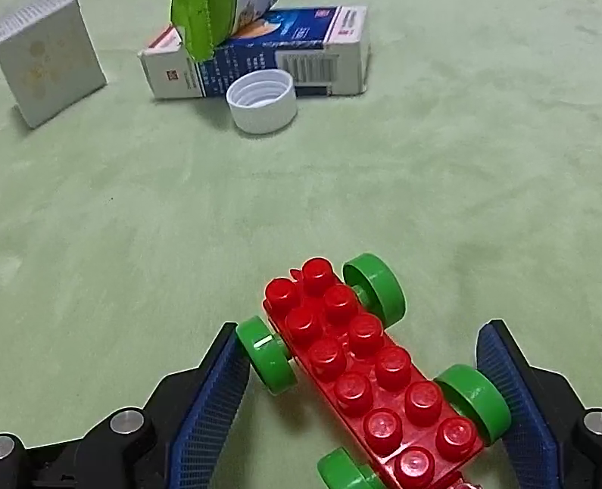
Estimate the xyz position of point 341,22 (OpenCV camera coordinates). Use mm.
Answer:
(18, -112, 217)

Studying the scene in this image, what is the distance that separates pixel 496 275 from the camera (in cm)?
14.1

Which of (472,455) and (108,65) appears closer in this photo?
(472,455)

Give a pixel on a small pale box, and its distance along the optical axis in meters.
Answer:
(49,69), 0.239 meters

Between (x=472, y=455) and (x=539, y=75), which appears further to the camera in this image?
(x=539, y=75)

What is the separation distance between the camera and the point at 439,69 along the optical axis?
0.744 ft

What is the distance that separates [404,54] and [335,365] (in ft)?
0.672

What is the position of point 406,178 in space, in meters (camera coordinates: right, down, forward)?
(0.041, -0.026, 0.177)

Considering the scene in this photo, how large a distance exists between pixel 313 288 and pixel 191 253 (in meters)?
0.075

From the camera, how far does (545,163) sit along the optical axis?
0.559ft

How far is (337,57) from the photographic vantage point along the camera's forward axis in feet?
0.677

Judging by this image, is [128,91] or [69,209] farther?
[128,91]

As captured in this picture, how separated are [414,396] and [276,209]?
0.106 metres

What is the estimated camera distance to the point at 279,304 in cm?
10.6

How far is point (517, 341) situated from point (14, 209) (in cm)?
22.8

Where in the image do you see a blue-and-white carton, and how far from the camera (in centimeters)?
(288, 54), 20.9 centimeters

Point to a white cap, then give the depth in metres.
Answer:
(263,101), 0.216 metres

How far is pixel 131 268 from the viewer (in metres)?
0.167

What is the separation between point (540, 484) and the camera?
66 mm

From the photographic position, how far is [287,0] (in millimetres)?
317
